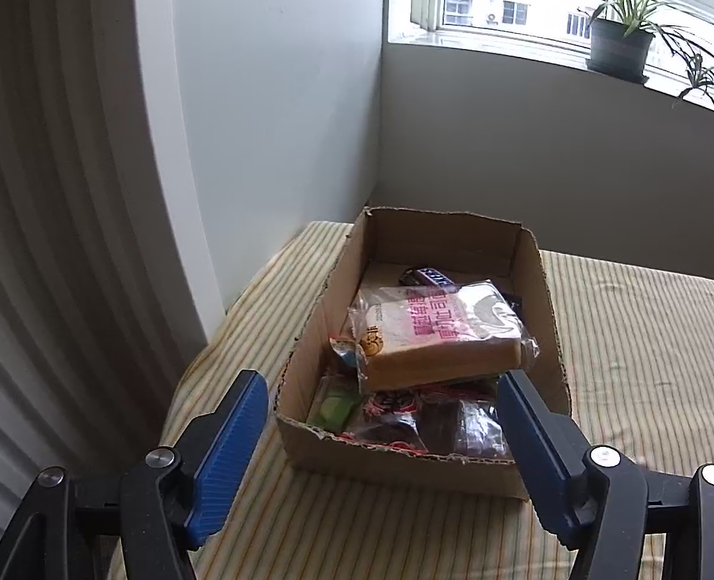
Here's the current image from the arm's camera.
The potted plant located at <622, 42> or the striped cloth-covered table located at <688, 359>, farther from camera?

potted plant

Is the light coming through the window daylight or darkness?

Daylight

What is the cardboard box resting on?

It is resting on a surface covered with a striped cloth.

If you measured straight from the surface at <401, 467> to the potted plant located at <622, 42> with a ruler, what would you get (m)? Just the number.

0.840

Which is closer to the camera if you compare the bagged bread loaf located at <437, 339> and the surface at <401, 467>?

surface at <401, 467>

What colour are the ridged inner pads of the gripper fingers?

Blue

